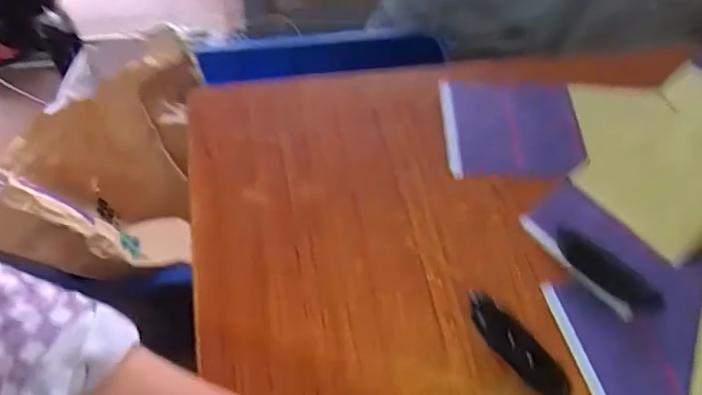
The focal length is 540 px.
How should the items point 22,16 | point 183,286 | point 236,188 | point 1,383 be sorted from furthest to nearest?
point 22,16
point 183,286
point 236,188
point 1,383

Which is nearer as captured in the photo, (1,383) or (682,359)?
(1,383)

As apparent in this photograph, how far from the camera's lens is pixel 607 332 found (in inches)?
14.50

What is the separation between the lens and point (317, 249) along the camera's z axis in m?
0.361

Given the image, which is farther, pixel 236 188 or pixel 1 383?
pixel 236 188

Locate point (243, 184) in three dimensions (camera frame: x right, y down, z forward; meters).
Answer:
(-0.082, -0.010, 0.408)

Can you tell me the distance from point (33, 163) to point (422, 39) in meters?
0.606

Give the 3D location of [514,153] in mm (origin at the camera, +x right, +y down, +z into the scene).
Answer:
(136, -37, 446)

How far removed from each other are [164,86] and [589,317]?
563 mm

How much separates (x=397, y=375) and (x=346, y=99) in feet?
0.697

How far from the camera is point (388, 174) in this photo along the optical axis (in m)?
0.410

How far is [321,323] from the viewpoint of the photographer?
34.7cm

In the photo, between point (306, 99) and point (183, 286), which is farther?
point (183, 286)

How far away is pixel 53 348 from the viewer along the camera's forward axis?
25.4cm

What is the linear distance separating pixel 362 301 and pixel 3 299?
20.1cm

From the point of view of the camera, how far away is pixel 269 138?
0.420 metres

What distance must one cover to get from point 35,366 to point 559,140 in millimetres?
389

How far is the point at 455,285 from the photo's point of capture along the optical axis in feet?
1.200

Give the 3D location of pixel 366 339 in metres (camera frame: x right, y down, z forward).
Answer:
(0.010, 0.092, 0.346)

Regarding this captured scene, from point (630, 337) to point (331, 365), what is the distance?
8.00 inches

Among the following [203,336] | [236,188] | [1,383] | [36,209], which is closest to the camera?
[1,383]

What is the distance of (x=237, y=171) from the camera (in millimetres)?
413

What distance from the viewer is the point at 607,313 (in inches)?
14.64
